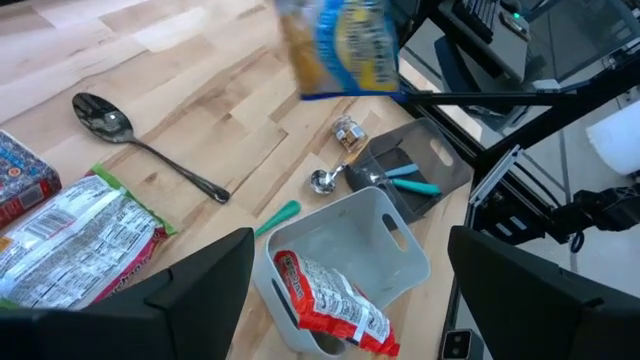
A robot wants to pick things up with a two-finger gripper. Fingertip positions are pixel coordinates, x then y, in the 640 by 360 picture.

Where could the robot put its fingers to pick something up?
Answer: [[83, 141], [121, 106]]

